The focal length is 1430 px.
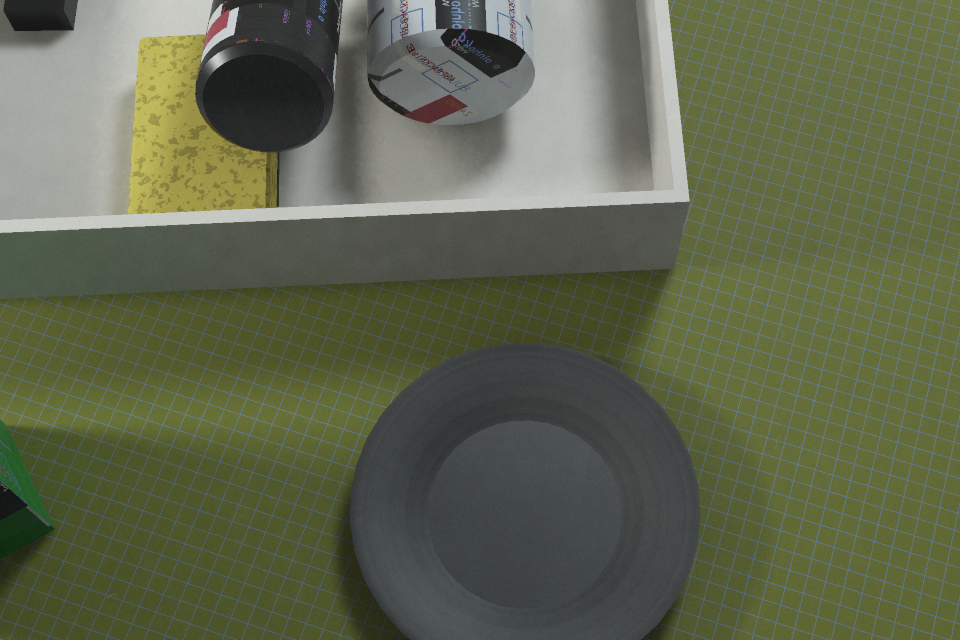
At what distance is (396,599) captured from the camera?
0.67 metres

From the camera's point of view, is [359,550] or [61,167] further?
[61,167]

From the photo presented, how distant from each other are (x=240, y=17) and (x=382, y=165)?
13.2cm

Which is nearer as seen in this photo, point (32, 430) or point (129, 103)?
point (32, 430)

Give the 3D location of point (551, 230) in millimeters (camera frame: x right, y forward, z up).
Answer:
(36, 711, 44)

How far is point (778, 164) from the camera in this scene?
0.78 m

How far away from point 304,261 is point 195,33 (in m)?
0.18

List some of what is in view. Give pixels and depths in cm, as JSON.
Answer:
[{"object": "plate", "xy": [525, 501], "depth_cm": 70.4}]

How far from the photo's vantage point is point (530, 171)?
77.9 cm

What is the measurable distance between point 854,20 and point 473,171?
9.36 inches

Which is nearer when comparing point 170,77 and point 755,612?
point 755,612

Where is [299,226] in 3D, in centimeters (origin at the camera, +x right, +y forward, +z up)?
(-8.8, 69.7, 4.6)

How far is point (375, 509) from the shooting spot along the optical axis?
694 millimetres

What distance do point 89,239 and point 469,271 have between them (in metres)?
0.19

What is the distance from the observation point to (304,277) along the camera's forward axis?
29.52 inches

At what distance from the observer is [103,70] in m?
0.81

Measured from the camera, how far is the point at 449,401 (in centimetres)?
71.7

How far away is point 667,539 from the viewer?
685mm
